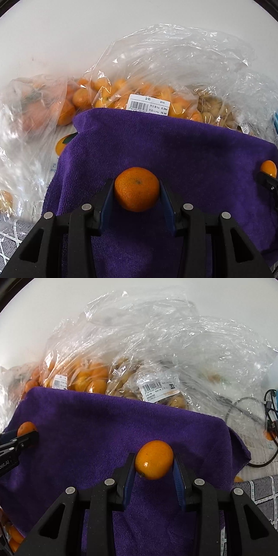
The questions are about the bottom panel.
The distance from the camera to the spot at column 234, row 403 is 170 mm.
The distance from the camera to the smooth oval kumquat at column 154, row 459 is 94 mm.
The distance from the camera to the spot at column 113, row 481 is 75 mm.
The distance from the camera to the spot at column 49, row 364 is 221 mm.
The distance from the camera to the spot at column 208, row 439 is 125 mm.
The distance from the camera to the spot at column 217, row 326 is 125 mm.
